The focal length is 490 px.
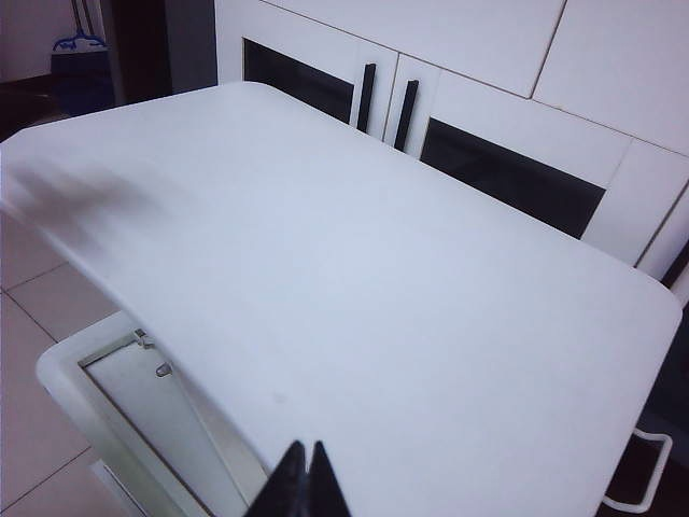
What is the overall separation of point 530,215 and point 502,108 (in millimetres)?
147

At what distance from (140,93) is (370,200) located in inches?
66.85

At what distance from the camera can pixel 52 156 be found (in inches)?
22.79

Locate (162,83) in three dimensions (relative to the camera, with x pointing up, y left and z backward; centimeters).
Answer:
(69.3, 75.4, -196.8)

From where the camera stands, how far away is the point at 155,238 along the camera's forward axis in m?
0.490

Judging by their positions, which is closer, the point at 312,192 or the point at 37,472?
the point at 312,192

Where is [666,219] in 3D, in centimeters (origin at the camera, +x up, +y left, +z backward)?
(4.4, -37.0, -57.6)

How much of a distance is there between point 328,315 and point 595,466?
23.6 cm

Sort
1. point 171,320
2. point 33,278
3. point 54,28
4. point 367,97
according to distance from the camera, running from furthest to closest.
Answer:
point 54,28, point 33,278, point 367,97, point 171,320

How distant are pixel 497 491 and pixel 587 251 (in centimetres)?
34.7

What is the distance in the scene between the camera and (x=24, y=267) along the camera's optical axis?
1.474 meters

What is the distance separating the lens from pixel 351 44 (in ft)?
2.459

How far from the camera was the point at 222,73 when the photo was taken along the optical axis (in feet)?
3.170

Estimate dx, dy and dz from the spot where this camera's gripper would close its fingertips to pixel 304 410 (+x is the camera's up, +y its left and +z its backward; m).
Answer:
(-0.076, 0.025, -0.264)

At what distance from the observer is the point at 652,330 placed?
484 mm

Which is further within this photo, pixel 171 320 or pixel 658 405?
pixel 658 405

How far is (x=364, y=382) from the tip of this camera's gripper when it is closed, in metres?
0.298

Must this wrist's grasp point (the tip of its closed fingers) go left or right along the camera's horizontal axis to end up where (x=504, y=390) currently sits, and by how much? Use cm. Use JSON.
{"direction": "right", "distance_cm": 13.4}

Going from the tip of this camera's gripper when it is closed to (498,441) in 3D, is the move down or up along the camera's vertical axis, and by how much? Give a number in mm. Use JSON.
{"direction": "down", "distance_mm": 98}

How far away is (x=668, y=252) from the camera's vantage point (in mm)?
589

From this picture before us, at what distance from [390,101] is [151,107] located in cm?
35.3

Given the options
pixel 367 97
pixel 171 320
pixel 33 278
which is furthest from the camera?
pixel 33 278

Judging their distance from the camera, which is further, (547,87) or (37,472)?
(37,472)

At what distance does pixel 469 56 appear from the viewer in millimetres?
642

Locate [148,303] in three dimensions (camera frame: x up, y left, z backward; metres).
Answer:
(-0.040, 0.174, -0.421)

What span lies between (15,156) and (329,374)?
463 millimetres

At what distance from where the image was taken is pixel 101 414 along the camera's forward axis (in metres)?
0.741
